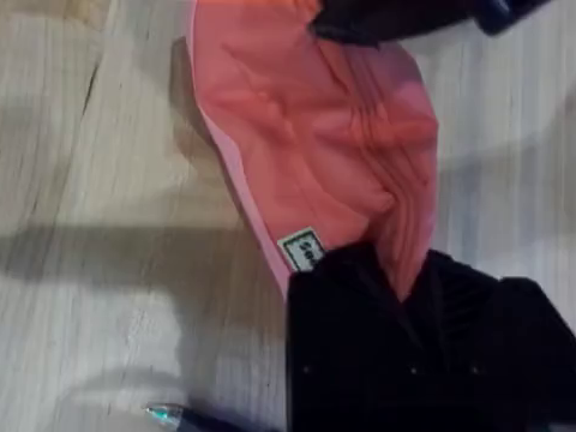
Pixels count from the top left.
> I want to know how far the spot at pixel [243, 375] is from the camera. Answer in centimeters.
About 23.3 centimeters.
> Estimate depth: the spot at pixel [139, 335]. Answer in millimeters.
About 221 millimeters.
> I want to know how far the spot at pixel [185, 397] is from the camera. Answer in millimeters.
About 222 millimeters.
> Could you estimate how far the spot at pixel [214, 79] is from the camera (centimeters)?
About 19.9 centimeters.
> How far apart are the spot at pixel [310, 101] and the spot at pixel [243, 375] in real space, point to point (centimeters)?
About 14.5 centimeters.
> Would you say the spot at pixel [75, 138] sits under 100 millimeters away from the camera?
No.
